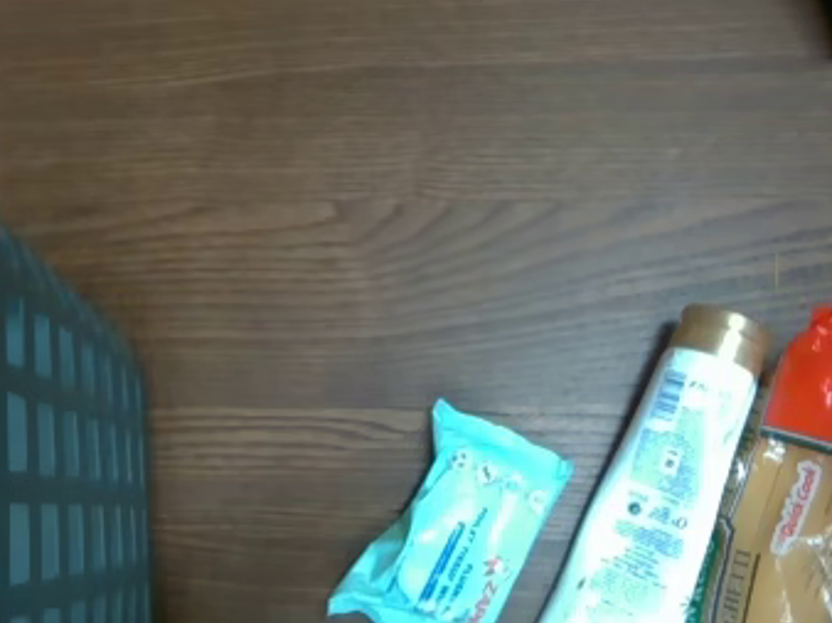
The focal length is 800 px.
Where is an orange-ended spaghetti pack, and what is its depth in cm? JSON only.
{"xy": [801, 525], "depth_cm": 37.4}
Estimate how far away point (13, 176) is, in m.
0.497
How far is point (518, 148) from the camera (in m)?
0.478
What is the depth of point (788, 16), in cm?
48.5
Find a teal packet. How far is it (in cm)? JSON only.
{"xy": [429, 579], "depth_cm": 40.0}
